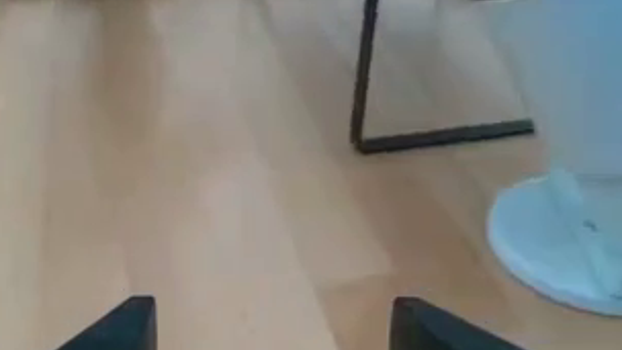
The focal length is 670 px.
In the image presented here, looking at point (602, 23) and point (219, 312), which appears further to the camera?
point (219, 312)

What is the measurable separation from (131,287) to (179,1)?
1.282 feet

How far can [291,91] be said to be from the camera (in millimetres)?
512

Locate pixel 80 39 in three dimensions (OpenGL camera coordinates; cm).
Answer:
(-20.1, 11.8, -56.4)

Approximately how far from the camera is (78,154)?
426 mm

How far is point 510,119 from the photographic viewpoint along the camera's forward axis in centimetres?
50.1

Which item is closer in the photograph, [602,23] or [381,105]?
[602,23]

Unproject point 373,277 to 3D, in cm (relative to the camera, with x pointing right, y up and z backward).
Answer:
(3.2, -5.4, -35.5)

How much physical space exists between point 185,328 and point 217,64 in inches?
11.13

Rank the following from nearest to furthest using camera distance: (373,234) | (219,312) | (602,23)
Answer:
(602,23) < (219,312) < (373,234)

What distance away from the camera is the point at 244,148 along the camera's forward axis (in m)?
0.45

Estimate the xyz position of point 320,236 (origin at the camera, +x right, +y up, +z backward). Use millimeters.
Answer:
(4, -35, -378)

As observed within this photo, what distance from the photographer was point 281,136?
1.508 ft

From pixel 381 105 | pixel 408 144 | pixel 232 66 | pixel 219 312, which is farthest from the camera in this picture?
pixel 232 66

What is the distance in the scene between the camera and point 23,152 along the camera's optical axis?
0.42 metres

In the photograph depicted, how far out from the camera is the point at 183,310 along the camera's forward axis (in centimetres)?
32.3

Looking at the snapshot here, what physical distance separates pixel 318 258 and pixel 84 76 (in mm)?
267

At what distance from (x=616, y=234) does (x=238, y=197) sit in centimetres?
20.1

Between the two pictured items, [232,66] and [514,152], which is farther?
[232,66]

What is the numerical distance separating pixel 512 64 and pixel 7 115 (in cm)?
33.9

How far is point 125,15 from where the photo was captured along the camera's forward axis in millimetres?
614

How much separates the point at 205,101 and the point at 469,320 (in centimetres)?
25.4

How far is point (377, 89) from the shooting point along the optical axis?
20.62 inches
